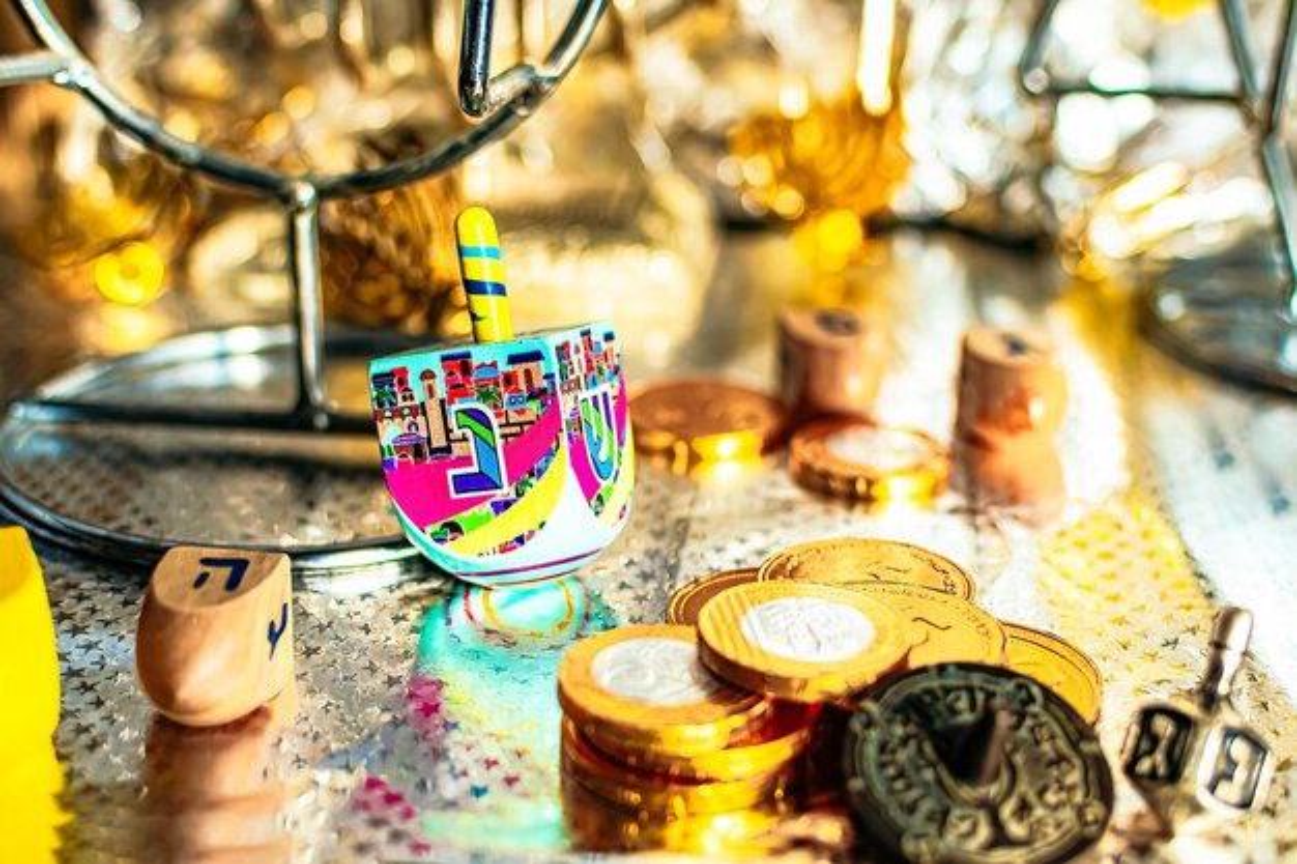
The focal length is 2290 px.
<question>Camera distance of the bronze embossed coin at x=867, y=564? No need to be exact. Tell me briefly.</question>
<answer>It's roughly 38 centimeters from the lens.</answer>
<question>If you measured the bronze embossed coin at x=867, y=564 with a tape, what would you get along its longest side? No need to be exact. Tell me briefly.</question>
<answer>around 3 centimeters</answer>
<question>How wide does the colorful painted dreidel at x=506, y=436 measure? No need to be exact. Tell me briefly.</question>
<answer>Close to 4 centimeters.</answer>
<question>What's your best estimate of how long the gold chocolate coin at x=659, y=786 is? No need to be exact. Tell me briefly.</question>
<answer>I'd say 3 centimeters.</answer>
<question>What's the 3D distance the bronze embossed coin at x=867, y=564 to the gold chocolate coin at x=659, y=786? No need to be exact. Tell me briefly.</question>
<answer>I get 8 centimeters.</answer>
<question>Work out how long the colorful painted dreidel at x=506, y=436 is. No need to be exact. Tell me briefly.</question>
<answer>Best guess, 6 centimeters.</answer>
